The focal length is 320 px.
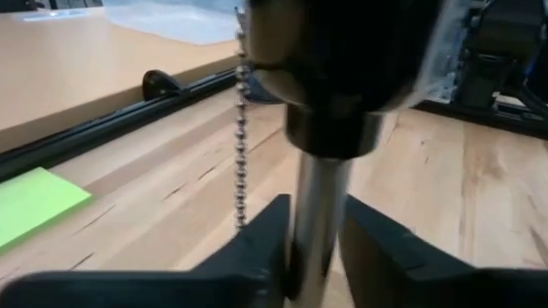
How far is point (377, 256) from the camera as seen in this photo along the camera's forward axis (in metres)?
0.070

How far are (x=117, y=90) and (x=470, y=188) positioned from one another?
0.450 metres

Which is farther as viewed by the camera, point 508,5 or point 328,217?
point 508,5

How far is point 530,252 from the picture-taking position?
0.237 m

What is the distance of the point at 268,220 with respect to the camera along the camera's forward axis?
3.26 inches

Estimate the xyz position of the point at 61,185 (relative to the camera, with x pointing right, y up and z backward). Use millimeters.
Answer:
(-181, -26, -273)

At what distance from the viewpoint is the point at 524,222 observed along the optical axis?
0.872 feet

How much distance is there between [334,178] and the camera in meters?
0.070

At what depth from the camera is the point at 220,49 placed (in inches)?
26.41

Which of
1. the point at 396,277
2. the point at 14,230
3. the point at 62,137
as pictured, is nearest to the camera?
the point at 396,277

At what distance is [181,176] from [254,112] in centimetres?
17.0

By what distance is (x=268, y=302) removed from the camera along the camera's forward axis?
67 millimetres

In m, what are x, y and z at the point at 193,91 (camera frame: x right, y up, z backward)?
(-0.112, 0.087, -0.448)

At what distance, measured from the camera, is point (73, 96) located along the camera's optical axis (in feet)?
1.361

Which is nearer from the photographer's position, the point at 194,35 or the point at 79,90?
the point at 79,90

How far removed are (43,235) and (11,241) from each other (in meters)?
0.017

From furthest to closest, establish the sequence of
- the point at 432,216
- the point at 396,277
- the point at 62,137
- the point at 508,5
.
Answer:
the point at 508,5 > the point at 62,137 > the point at 432,216 > the point at 396,277

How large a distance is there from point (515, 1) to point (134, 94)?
514 mm

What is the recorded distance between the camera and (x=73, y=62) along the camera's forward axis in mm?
540

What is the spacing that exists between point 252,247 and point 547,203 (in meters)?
0.352

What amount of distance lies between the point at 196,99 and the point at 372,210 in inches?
15.79

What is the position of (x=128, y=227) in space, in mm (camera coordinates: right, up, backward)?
(-110, -56, -242)

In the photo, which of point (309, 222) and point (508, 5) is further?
point (508, 5)
